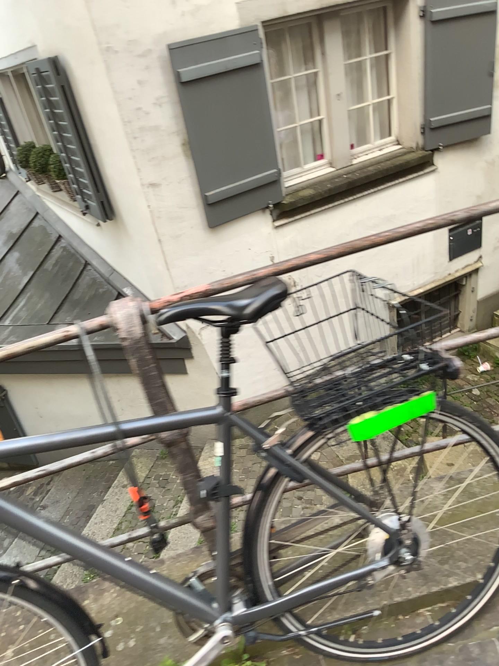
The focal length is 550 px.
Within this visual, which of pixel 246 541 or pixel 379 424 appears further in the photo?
pixel 246 541

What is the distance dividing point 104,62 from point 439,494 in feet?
10.1

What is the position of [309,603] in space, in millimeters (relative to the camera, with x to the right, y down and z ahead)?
(168, 775, 1578)

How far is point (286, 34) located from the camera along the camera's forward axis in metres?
4.16

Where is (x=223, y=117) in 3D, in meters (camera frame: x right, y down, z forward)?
(-0.18, -1.45, 3.77)

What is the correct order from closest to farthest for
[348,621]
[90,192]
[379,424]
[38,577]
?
[379,424], [38,577], [348,621], [90,192]

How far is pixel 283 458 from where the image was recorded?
3.95 feet

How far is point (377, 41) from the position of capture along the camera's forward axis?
14.6ft

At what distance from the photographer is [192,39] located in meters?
3.50

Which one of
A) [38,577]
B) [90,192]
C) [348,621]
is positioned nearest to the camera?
[38,577]

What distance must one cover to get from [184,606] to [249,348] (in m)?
3.43

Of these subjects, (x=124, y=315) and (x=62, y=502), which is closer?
(x=124, y=315)

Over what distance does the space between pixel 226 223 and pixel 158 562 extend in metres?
2.81

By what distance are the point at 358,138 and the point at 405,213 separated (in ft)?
2.56

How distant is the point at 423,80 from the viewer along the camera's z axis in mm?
4426

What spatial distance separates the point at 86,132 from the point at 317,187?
1.85 metres

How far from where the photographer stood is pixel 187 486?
4.51ft

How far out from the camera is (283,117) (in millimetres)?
4332

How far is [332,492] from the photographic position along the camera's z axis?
4.06 ft

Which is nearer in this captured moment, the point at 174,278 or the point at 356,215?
the point at 174,278

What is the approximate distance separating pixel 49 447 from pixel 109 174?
3403 millimetres

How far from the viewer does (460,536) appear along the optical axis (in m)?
1.60

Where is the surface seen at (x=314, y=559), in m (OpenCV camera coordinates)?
(0.17, 0.62, 1.50)
